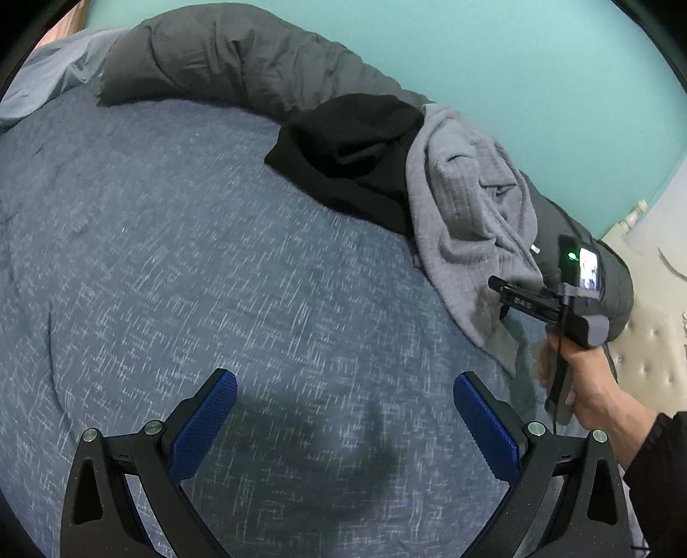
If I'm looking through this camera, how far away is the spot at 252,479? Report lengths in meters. 0.138 meters.
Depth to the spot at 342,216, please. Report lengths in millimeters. 342 millimeters.
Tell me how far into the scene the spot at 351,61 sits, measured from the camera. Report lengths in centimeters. 40.1 centimeters.
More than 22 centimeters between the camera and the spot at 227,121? Yep.
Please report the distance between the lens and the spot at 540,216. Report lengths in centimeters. 56.9 centimeters.
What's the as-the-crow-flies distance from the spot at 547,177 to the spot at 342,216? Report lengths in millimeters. 847 millimeters.
